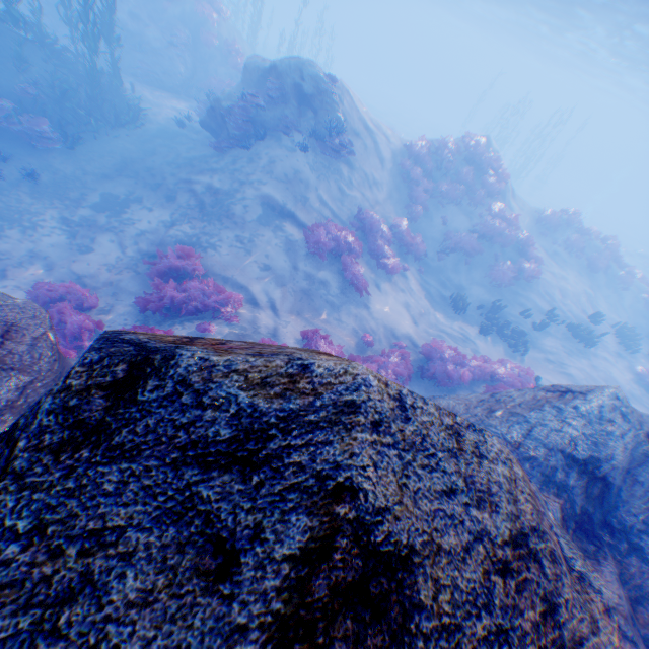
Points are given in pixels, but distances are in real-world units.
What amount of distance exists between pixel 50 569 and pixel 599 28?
4051cm

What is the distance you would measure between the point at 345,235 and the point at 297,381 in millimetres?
11187

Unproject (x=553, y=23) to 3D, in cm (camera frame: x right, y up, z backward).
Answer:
(2104, 2767, -2986)

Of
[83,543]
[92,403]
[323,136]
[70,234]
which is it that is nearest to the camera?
[83,543]

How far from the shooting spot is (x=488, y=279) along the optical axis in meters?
16.2

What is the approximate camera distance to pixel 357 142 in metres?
14.6

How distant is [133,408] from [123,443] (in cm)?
14

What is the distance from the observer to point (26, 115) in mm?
11430

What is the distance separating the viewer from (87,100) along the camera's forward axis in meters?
13.5

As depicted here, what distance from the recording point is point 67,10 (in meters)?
13.2

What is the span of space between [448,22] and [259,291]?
264 ft

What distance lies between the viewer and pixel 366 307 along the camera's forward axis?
11617mm

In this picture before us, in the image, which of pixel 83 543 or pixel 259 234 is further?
pixel 259 234

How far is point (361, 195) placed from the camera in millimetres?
14086

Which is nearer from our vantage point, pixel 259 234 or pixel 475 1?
pixel 259 234

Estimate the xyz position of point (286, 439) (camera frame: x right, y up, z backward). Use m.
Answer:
(-0.15, -0.45, -1.26)

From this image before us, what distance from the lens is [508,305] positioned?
1600 cm

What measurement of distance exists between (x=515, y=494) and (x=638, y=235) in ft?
206

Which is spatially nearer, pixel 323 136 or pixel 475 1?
pixel 323 136

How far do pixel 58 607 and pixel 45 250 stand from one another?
1226 centimetres

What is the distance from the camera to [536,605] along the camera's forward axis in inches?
63.6

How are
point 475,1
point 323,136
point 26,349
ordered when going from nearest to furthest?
point 26,349 < point 323,136 < point 475,1

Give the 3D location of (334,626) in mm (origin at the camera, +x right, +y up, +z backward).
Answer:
(28, -892, -960)
